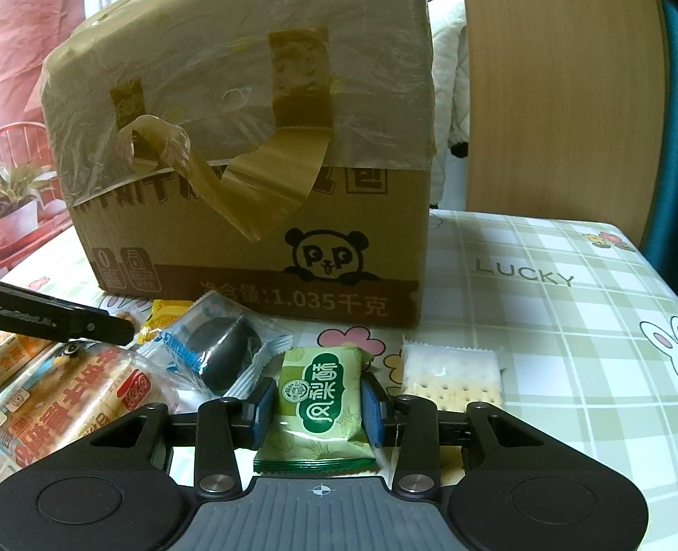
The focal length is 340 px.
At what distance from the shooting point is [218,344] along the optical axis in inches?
6.16

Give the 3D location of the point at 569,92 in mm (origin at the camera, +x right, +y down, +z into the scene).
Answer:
(316, -258, 332)

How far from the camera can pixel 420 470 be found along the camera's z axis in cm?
5.8

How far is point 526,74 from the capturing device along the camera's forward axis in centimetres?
36.4

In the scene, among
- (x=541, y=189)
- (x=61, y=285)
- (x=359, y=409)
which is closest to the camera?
(x=359, y=409)

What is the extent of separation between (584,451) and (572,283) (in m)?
0.165

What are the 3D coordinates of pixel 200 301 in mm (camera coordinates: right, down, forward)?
(-88, 16, 201)

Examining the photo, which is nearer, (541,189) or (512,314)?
(512,314)

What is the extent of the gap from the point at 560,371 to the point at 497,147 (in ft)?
1.328

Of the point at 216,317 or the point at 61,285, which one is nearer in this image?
the point at 216,317

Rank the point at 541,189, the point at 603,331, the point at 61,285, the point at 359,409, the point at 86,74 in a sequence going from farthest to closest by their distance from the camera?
the point at 541,189, the point at 61,285, the point at 603,331, the point at 86,74, the point at 359,409

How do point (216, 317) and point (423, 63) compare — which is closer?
point (423, 63)

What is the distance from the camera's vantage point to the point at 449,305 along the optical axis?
226 mm

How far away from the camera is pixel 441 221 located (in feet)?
1.146

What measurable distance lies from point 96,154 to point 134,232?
0.066m

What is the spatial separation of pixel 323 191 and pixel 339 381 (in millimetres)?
93

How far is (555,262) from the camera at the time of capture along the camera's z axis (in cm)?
27.1

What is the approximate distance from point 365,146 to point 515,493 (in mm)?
145

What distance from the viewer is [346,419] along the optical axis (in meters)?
0.114

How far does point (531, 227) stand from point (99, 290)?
461 mm

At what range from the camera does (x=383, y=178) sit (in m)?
0.158

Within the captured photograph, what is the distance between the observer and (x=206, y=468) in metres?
0.057

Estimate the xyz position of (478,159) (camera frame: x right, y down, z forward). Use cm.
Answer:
(22.4, -18.9, 49.0)
